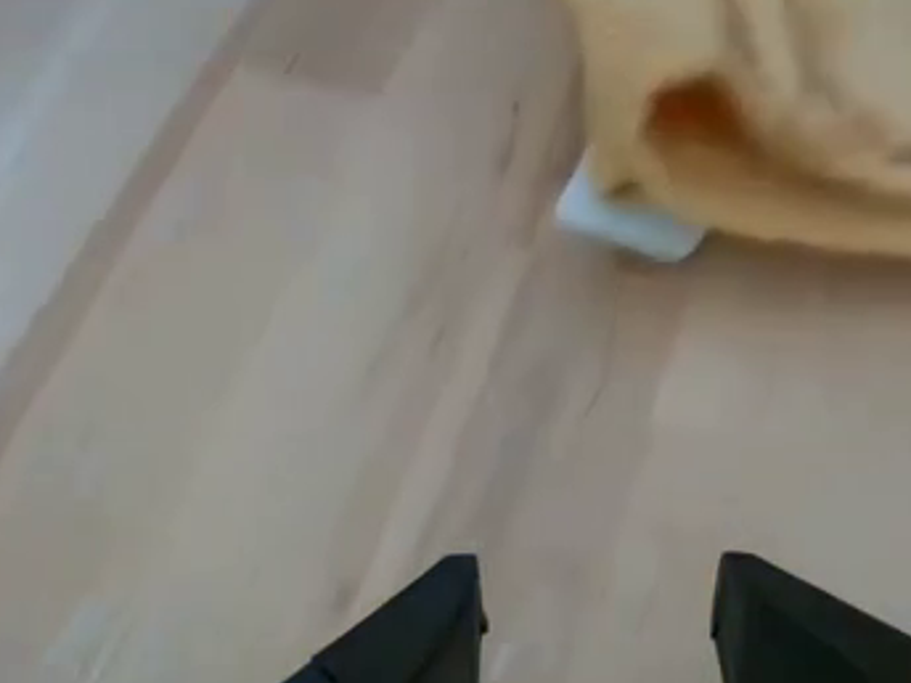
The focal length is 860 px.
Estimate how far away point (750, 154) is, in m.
0.187
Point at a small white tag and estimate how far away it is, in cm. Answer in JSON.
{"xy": [626, 223], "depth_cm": 19.3}
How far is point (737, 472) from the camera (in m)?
0.173
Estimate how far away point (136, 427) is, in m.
0.189
